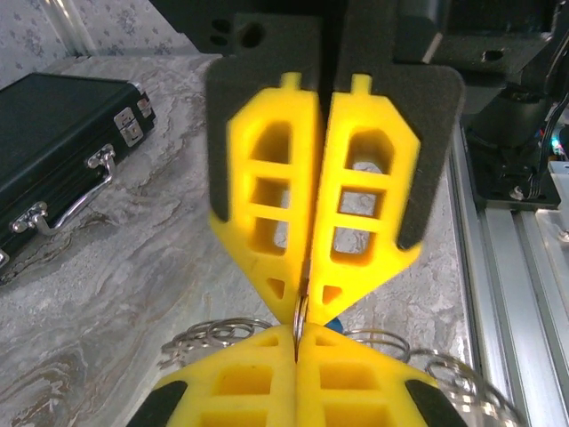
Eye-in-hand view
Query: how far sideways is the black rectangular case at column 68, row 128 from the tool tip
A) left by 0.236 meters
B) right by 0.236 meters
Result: A
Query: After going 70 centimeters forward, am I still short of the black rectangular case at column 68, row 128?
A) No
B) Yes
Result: A
